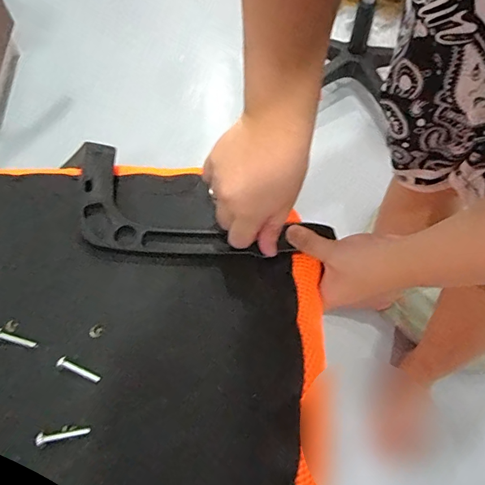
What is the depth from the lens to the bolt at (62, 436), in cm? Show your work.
Edge pixels: (34, 441), (90, 427)
Actual size parallel to the image plane ≈ 4.4 cm
Size in pixels = √((90 − 34)² + (441 − 427)²) = 58 px
Focal length ≈ 400 px
Depth = focal length × actual size / size in pixels = 400 × 4.4 / 58 = 30.3 cm
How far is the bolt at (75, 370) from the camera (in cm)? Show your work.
Edge pixels: (57, 360), (100, 380)
Actual size parallel to the image plane ≈ 4.0 cm
Size in pixels = √((100 − 57)² + (380 − 360)²) = 47 px
Depth = focal length × actual size / size in pixels = 400 × 4.0 / 47 = 34.0 cm
